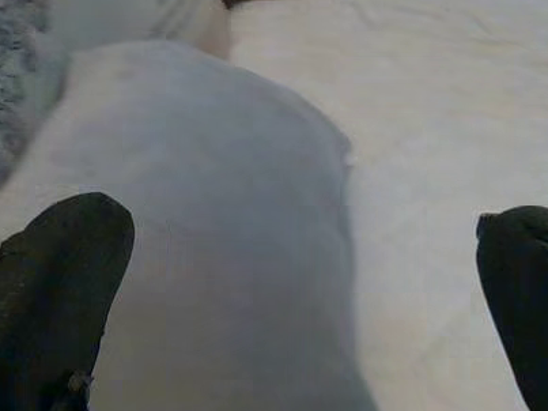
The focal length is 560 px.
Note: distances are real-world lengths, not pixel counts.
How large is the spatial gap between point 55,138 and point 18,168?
2.6cm

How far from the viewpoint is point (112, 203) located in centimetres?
10.1

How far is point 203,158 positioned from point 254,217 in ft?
0.148

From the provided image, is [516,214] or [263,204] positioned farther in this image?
[263,204]

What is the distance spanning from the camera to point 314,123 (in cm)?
42.2

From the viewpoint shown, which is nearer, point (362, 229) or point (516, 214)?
point (516, 214)

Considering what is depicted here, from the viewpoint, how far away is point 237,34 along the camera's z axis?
95.3 cm

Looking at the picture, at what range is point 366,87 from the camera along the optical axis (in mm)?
726

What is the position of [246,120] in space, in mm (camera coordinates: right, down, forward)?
(-18, -54, 356)

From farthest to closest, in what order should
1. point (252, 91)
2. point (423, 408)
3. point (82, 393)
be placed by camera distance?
1. point (252, 91)
2. point (423, 408)
3. point (82, 393)

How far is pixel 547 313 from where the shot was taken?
82 millimetres

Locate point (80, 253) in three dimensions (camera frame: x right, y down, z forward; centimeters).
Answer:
(-2.9, 0.7, 8.3)

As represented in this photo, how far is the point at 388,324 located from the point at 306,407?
0.169m

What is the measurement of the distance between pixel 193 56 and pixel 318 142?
0.113 m

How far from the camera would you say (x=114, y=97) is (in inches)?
13.27

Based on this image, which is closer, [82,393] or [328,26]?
[82,393]

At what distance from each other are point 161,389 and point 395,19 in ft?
2.753

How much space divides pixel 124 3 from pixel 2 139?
0.269 m

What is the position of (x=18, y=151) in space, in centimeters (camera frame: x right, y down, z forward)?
(-17.3, -3.6, 36.8)

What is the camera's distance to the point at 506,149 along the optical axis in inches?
22.24

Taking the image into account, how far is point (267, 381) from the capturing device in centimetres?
23.1

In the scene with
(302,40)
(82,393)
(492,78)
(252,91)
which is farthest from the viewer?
(302,40)

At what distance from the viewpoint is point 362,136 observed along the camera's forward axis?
2.031 feet
